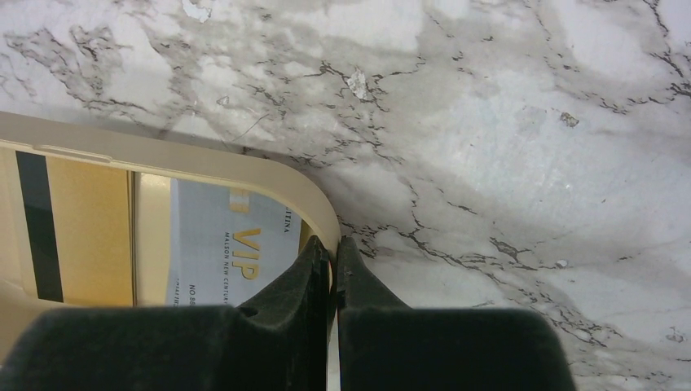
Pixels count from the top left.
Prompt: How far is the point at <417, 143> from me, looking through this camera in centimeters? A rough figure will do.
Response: 16

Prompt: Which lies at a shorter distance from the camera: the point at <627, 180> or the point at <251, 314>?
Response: point at <251, 314>

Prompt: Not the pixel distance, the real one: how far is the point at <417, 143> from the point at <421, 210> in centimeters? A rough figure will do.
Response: 3

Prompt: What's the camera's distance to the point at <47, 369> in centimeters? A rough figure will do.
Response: 3

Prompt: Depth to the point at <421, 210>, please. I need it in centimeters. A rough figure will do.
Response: 16

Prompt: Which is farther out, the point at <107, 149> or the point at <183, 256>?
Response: point at <183, 256>

